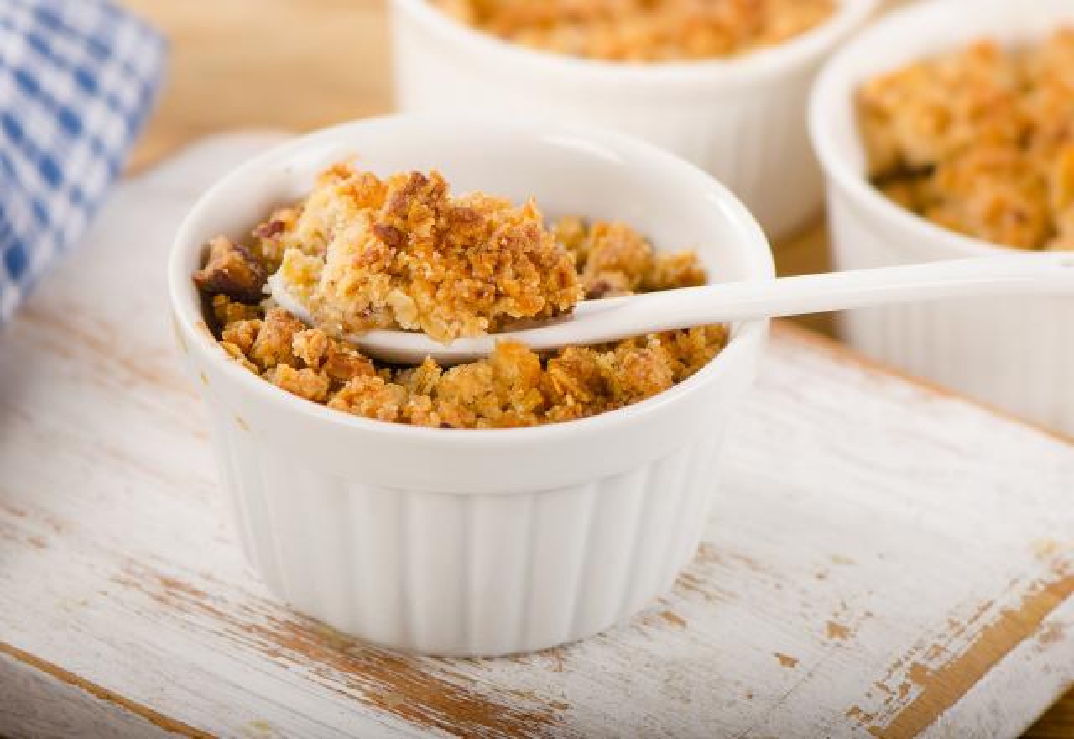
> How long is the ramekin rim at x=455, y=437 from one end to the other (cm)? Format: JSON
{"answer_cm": 9.0}
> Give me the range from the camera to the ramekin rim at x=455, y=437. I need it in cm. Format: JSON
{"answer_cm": 33.1}
